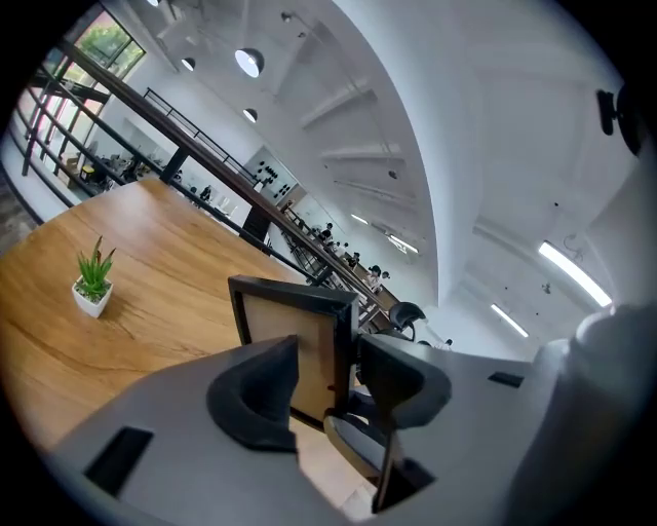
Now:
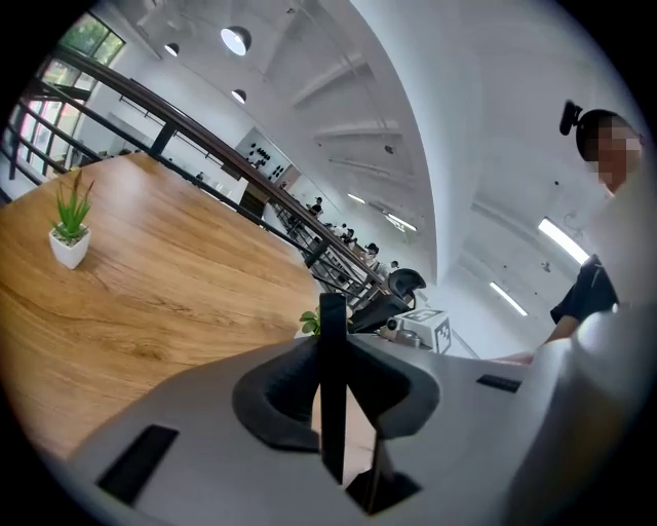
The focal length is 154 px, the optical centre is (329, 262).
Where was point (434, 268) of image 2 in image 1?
[436, 290]
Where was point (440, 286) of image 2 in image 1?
[442, 306]
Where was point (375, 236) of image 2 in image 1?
[377, 256]
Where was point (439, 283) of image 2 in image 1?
[441, 303]
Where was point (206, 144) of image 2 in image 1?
[217, 171]
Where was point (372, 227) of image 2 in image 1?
[374, 247]
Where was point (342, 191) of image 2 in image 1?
[346, 211]
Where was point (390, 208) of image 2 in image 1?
[393, 229]
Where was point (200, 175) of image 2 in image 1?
[207, 189]
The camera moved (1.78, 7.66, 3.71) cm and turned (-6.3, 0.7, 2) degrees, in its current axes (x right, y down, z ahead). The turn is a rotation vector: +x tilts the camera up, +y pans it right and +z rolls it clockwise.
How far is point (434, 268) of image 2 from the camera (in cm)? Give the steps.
Same point in image 1: (436, 290)
Lens distortion: too large to triangulate
Depth by eye ≈ 347.6 cm
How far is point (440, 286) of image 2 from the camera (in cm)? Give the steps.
Same point in image 1: (442, 306)
Lens distortion: too large to triangulate
Depth by eye ≈ 419.7 cm
